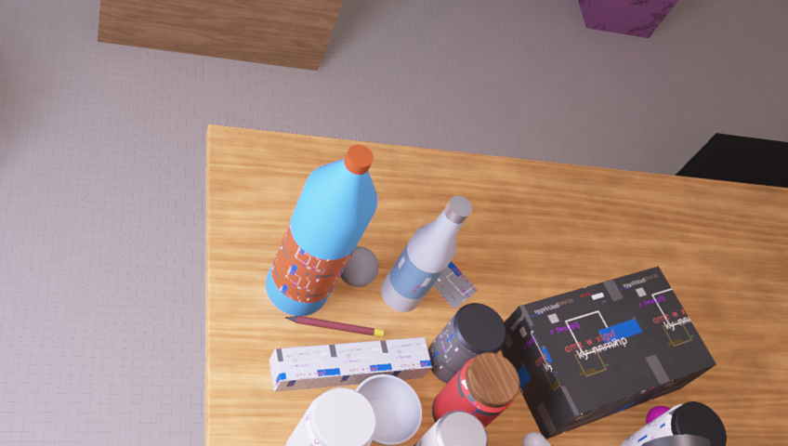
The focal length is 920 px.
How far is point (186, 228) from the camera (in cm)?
230.5
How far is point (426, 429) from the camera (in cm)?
120.4
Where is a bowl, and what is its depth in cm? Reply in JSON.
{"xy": [392, 409], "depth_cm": 119.9}
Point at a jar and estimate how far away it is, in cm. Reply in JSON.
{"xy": [479, 388], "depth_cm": 111.0}
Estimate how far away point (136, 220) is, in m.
2.272
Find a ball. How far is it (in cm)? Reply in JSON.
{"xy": [361, 268], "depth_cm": 124.2}
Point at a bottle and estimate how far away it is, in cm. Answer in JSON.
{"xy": [425, 257], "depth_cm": 117.3}
